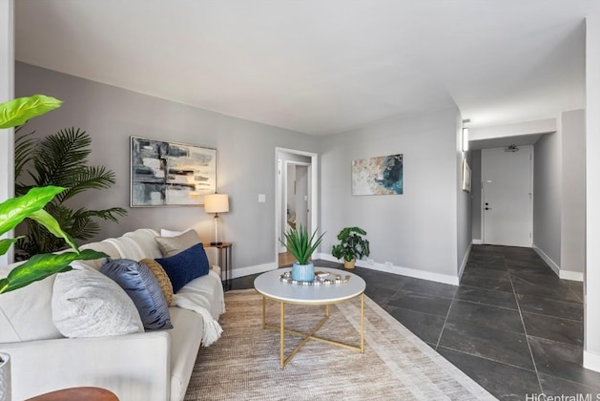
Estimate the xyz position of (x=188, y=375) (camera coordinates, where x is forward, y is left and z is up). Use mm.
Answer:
(1334, 549, -862)

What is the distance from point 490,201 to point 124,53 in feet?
24.8

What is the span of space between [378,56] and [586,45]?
4.53 ft

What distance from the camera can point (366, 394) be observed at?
159 cm

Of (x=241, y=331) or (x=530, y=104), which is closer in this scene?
(x=241, y=331)

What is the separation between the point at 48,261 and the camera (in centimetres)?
77

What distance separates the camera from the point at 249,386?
166 cm

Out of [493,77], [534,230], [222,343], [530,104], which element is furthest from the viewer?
[534,230]

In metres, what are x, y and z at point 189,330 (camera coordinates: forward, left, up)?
(1.56, 0.64, -0.75)

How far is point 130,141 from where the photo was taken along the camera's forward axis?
2993 mm

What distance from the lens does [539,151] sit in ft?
17.9

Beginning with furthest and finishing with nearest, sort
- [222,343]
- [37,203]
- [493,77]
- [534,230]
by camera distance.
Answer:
[534,230]
[493,77]
[222,343]
[37,203]

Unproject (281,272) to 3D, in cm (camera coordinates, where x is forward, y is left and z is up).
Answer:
(245, 16, -65)

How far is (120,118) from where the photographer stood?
9.66 ft

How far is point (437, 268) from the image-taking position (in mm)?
3744

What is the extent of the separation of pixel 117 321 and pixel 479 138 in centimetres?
572

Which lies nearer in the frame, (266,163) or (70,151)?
(70,151)

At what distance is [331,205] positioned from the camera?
515 cm

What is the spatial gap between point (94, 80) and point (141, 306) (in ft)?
8.44

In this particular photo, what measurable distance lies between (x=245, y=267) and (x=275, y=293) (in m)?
2.28

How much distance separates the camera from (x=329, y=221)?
517cm

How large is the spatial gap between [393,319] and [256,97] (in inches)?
111
